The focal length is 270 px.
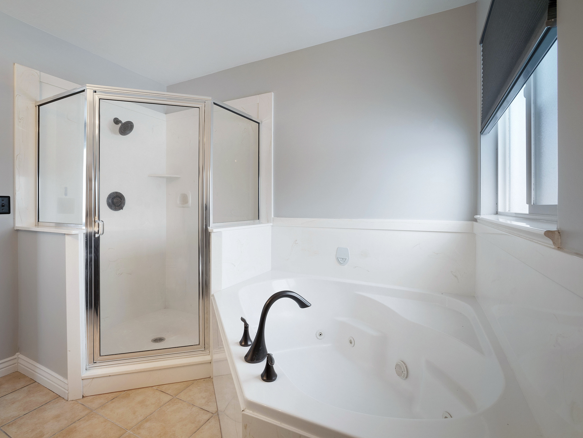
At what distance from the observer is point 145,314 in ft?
5.82

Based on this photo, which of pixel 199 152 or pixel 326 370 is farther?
pixel 199 152

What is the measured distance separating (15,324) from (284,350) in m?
1.84

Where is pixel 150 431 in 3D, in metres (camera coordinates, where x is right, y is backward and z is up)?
(-0.68, -1.30, -1.02)

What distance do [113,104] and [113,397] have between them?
5.64 feet

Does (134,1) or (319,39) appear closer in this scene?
(134,1)

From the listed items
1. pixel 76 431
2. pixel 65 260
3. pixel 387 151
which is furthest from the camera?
pixel 387 151

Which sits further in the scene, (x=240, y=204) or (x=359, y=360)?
(x=240, y=204)

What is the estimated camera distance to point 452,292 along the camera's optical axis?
172 centimetres

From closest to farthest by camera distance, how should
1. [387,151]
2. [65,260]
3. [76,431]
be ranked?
[76,431] < [65,260] < [387,151]

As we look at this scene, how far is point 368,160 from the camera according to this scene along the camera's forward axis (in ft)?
6.37

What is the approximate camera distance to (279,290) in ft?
6.31

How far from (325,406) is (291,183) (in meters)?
1.70

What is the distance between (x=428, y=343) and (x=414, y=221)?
798 mm

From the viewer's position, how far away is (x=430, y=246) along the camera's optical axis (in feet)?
5.82

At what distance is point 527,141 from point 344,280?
4.06ft

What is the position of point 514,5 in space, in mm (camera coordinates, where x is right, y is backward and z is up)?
(731, -917, 697)

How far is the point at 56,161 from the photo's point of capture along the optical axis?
1.77 m

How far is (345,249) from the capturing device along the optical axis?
200cm

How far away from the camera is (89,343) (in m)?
1.58

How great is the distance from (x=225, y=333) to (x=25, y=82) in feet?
7.07

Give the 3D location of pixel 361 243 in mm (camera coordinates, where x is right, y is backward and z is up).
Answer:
(495, -1955, -174)

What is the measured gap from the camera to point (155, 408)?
1453 mm
